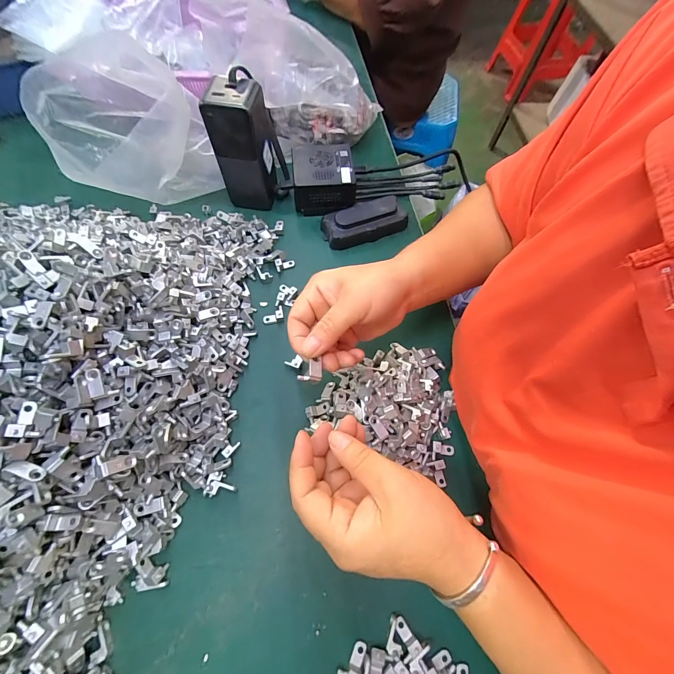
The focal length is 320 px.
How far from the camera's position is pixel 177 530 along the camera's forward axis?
0.891ft

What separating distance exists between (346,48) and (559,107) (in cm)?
112.0

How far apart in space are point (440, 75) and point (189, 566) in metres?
1.02

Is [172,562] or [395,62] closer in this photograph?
[172,562]

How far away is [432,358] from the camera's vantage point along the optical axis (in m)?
0.34

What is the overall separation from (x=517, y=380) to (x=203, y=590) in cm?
29.3

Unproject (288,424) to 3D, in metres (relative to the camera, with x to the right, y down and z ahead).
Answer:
(-0.048, 0.086, 0.314)

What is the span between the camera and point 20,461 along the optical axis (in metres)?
0.21

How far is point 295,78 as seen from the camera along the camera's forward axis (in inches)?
14.70

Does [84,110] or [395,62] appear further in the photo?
[395,62]

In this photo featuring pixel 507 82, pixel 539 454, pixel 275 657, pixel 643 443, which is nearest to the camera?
pixel 643 443

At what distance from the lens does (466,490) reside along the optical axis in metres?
0.29

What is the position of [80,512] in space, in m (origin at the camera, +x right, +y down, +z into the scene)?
(-0.181, 0.124, 0.224)

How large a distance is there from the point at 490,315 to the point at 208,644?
32.9cm

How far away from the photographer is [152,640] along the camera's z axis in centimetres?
24.1

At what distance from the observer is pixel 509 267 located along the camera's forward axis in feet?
0.76

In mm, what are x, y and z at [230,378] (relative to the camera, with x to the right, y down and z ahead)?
(-107, 41, 319)

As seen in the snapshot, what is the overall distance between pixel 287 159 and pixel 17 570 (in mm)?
505

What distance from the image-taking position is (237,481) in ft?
0.94

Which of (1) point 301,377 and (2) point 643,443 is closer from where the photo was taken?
(2) point 643,443

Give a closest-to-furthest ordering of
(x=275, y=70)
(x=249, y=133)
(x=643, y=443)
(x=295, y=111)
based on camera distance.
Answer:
(x=643, y=443), (x=249, y=133), (x=275, y=70), (x=295, y=111)

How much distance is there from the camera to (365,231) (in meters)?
0.40

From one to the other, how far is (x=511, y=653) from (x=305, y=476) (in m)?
0.15
